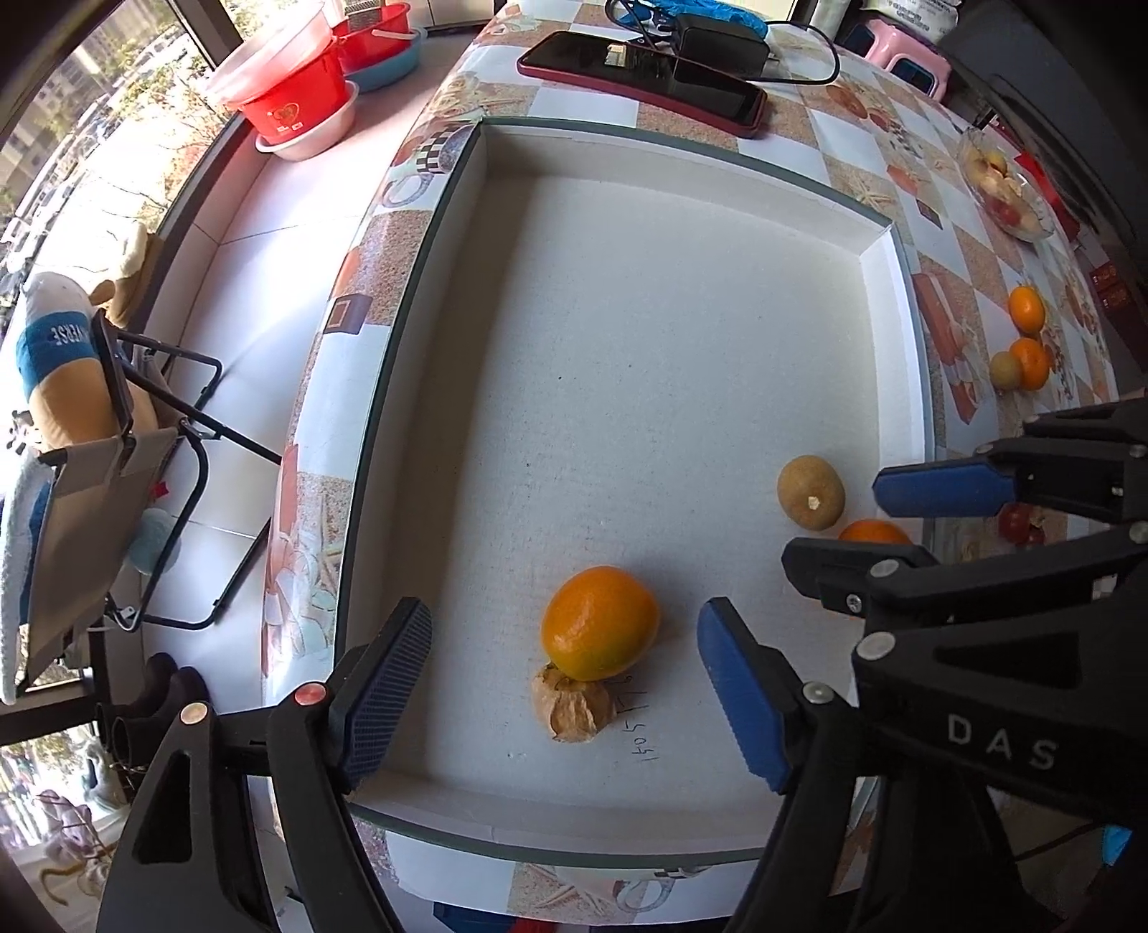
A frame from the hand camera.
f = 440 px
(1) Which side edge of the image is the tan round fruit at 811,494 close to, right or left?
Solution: right
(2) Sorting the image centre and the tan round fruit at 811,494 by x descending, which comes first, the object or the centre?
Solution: the object
